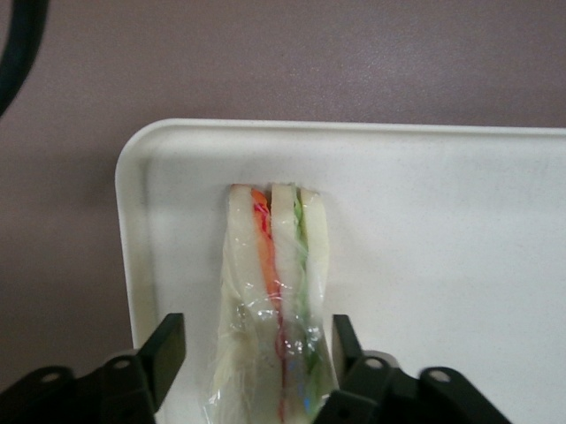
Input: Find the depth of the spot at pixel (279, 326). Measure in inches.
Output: 6.0
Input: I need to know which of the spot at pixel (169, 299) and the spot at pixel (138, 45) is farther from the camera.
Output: spot at pixel (169, 299)
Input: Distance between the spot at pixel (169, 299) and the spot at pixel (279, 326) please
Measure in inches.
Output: 3.3
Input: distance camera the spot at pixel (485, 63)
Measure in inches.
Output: 7.0
